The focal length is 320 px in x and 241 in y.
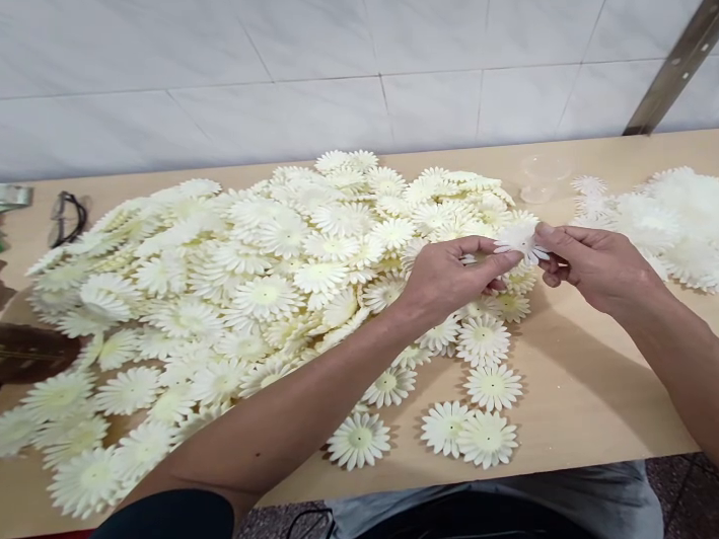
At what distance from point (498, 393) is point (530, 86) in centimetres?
57.7

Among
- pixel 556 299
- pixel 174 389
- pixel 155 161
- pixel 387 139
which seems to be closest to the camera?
pixel 556 299

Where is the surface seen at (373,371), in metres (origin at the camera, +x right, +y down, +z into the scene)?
(0.015, 0.120, 0.291)

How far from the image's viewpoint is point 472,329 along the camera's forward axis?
1.098 feet

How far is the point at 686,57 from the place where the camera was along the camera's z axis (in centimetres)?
34.8

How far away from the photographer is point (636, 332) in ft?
0.74

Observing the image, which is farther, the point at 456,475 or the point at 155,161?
the point at 155,161

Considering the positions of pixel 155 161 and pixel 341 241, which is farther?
pixel 155 161

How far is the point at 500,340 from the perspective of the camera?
12.66 inches

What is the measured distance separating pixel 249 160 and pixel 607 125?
66.4 cm

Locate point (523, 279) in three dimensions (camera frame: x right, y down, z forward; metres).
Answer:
(0.198, 0.016, 0.349)

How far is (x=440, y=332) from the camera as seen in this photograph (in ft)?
1.10

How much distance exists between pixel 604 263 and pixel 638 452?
241 mm

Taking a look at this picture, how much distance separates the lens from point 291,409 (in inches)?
10.67

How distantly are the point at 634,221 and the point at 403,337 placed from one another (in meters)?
0.32

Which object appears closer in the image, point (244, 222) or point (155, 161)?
point (244, 222)

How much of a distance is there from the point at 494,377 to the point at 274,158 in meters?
0.60

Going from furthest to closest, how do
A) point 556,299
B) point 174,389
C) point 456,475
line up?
1. point 174,389
2. point 556,299
3. point 456,475

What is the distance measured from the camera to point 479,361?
32.0 cm

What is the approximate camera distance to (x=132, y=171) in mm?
669

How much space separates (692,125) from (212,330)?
0.88 meters

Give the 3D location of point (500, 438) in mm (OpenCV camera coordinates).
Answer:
(129, 208, 273)

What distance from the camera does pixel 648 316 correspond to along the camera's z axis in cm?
20.7
